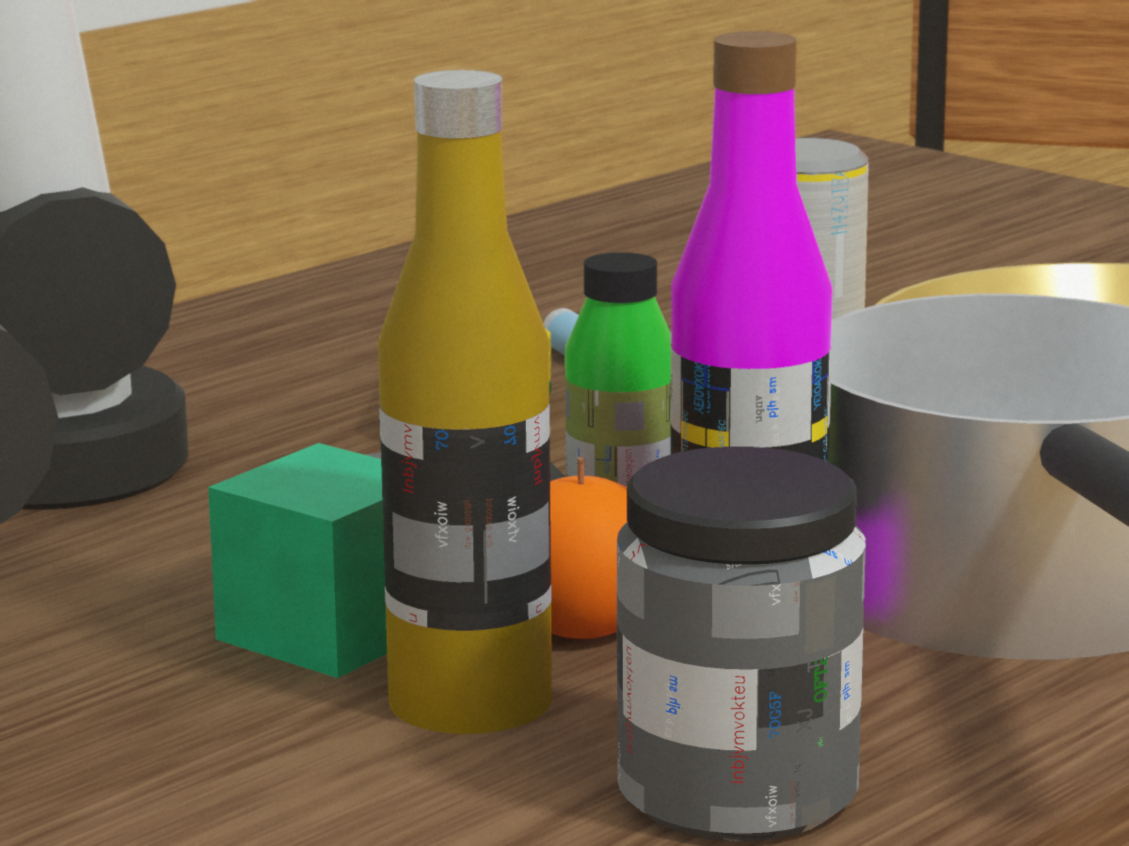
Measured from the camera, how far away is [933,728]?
1034 millimetres

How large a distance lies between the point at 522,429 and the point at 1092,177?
13.839ft

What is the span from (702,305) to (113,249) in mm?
302

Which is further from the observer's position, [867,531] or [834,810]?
[867,531]

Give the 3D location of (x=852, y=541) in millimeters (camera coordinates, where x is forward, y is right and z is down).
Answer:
(942, 94, 39)

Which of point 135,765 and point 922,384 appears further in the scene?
point 922,384

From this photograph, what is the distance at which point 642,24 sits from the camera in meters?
6.44

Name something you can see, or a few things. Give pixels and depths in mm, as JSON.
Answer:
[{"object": "bottle", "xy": [618, 370], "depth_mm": 1170}, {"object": "cube", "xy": [302, 559], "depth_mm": 1074}]

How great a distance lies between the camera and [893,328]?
3.962ft

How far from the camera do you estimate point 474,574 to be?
1.01 m

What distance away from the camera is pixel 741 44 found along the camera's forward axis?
1.04 metres

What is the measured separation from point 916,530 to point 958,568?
0.068 ft

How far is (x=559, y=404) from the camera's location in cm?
138.3

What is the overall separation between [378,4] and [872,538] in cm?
572.0

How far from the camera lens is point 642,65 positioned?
6.03 m

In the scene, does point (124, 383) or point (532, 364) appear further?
point (124, 383)

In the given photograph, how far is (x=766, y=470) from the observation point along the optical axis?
959 millimetres

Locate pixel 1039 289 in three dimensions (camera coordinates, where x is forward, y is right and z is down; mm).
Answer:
(1440, 236, -66)
